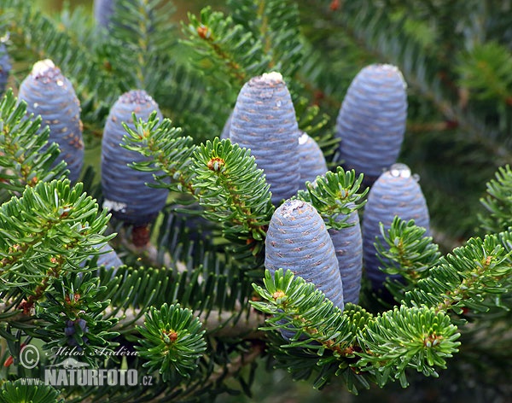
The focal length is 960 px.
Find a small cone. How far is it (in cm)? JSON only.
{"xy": [386, 209], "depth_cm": 43.7}
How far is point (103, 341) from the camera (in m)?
0.392
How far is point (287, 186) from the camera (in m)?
0.425
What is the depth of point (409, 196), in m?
0.438
